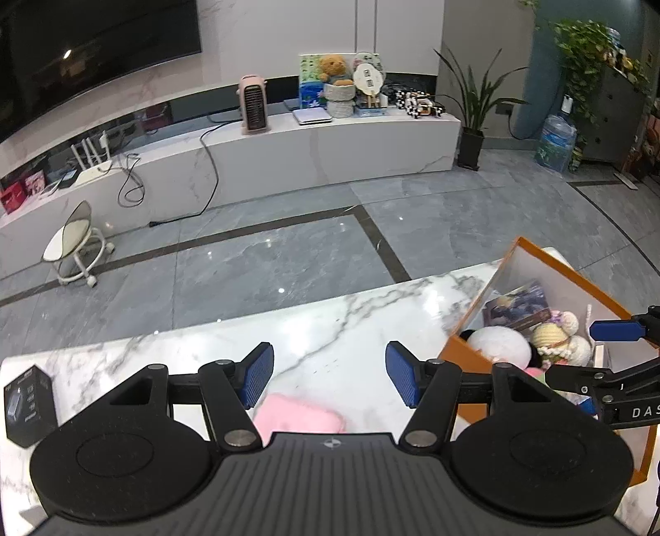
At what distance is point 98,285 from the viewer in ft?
3.25

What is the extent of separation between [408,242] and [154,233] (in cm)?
107.5

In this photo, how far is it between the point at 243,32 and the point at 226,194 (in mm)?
753

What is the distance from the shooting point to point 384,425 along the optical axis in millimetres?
316

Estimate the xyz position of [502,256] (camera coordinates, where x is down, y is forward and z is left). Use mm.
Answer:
(-85, 1081, -664)

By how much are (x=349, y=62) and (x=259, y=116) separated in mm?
518

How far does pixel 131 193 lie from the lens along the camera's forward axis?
1.09m

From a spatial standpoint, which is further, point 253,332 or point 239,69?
point 239,69

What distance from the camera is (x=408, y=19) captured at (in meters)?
1.09

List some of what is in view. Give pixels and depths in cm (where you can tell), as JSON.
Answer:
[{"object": "black box", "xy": [29, 404]}, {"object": "pink pouch", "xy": [299, 417], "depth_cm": 28.3}]

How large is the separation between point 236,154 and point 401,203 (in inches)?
28.99

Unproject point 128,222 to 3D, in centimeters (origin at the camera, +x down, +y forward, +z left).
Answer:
(-25.3, 117.2, 93.0)

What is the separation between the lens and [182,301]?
94.4cm

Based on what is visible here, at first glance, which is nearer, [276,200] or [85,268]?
[85,268]

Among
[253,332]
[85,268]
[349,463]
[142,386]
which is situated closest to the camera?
[349,463]

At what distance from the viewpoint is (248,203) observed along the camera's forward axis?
4.292 ft

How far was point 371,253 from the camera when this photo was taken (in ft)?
3.57

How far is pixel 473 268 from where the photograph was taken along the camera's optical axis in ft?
1.58
